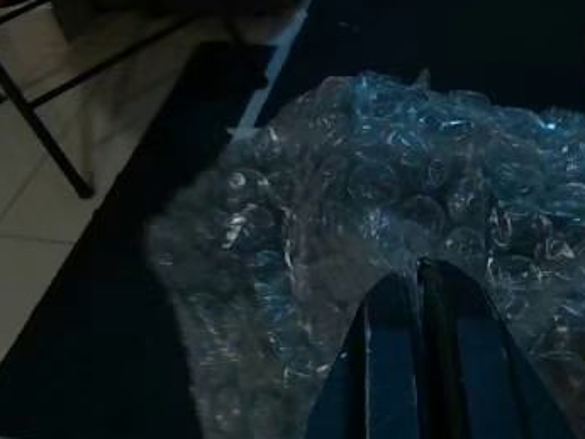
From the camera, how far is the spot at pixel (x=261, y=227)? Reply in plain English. Somewhere near 13.9 centimeters.
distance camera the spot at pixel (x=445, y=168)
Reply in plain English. Looks like 12.8 centimeters.
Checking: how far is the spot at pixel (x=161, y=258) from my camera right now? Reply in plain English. The depth is 14.4 centimeters.
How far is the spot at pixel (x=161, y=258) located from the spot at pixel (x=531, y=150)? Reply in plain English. approx 7.7 centimeters
